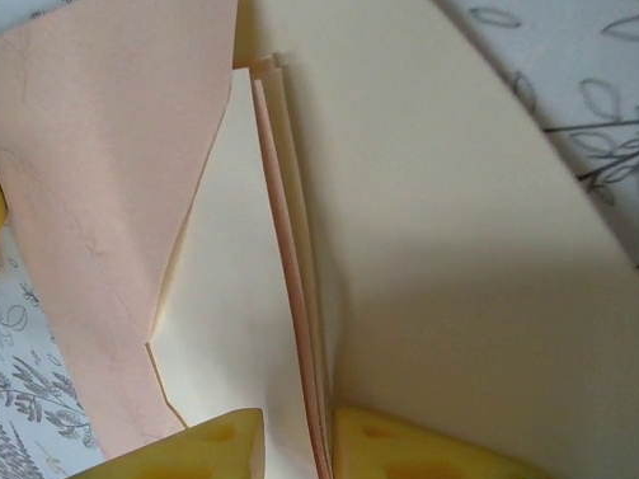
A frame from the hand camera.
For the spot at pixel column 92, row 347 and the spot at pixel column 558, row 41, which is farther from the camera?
spot at pixel column 92, row 347
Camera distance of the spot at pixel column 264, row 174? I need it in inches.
3.2
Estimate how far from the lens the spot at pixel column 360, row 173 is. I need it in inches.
2.9
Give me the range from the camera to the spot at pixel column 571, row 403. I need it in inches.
2.8
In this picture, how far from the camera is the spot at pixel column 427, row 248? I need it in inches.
2.9
